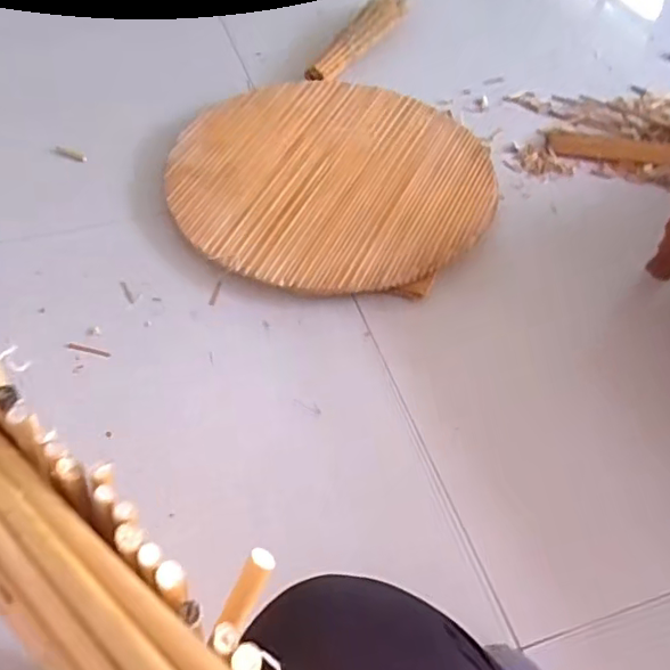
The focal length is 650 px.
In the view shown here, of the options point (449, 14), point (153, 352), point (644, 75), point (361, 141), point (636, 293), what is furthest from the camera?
point (449, 14)

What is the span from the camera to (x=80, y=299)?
1.00 meters

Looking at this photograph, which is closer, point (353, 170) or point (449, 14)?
point (353, 170)

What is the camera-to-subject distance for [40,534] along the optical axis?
0.594 feet

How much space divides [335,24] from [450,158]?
485 mm

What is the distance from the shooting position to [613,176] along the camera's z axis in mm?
1205

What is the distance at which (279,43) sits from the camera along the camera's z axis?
1.41m

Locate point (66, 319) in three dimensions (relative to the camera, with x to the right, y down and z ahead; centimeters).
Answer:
(-40.3, -2.3, 96.4)

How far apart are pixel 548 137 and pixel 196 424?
2.907 ft

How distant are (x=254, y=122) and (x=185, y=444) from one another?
2.172 ft

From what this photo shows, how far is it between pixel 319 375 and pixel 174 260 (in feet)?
1.03

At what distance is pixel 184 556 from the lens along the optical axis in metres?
0.71

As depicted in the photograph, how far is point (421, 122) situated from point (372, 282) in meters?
0.43

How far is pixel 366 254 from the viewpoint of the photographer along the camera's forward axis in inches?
40.57

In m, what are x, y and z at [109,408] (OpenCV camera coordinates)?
(-0.301, 0.098, 0.857)

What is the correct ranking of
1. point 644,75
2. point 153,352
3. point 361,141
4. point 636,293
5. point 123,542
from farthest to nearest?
point 644,75 > point 361,141 > point 636,293 > point 153,352 > point 123,542

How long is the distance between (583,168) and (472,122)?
0.23 m

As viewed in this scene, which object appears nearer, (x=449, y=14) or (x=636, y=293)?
(x=636, y=293)

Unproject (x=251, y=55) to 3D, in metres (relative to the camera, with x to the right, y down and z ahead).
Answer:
(-0.182, -0.608, 1.408)

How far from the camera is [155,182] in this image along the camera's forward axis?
1.10m

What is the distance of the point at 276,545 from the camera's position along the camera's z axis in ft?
2.39

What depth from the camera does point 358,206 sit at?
1.11m
